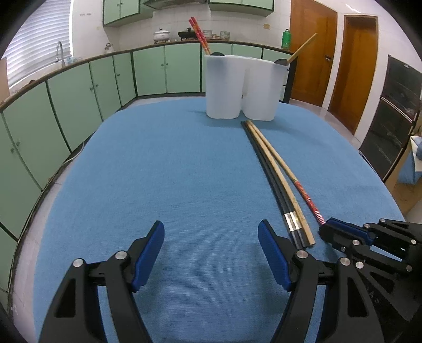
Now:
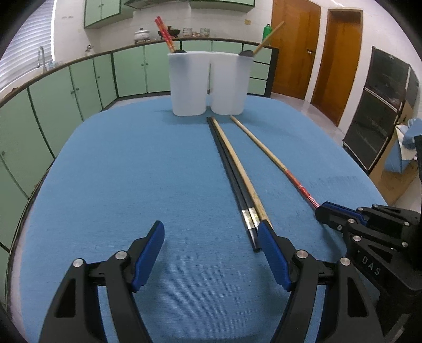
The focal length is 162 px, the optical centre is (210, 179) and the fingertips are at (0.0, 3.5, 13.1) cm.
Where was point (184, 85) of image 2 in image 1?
[221, 88]
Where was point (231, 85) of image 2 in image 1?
[266, 92]
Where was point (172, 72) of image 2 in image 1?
[209, 75]
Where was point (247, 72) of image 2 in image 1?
[281, 80]
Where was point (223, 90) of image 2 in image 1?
[257, 95]
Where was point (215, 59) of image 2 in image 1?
[251, 64]
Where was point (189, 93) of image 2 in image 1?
[225, 96]
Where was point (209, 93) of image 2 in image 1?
[243, 97]
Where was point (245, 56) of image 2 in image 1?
[280, 64]
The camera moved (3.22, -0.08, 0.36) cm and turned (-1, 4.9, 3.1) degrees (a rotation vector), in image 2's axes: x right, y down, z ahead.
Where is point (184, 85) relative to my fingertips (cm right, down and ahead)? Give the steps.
Same point in image 1: (221, 88)
Lens distortion: too large to triangulate
Depth by eye ≈ 23.5 cm
Right of the camera ≈ -4.3 cm
Down from the camera ≈ -15.7 cm
From the fingertips = (right, down, depth) − fingertips = (-4.3, -15.7, 23.5) − (0.0, 3.5, 13.1) = (-4.3, -19.2, 10.4) cm
Between the fingers? no
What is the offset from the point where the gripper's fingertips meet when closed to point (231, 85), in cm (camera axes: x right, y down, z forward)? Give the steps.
Same point in image 1: (266, 92)
Lens distortion: too large to triangulate
Depth by eye ≈ 24.9 cm
Right of the camera ≈ 3.7 cm
Down from the camera ≈ -16.4 cm
From the fingertips = (right, down, depth) − fingertips = (3.7, -16.4, 24.9) − (0.0, 3.5, 13.1) = (3.7, -19.9, 11.8) cm
Between the fingers? no
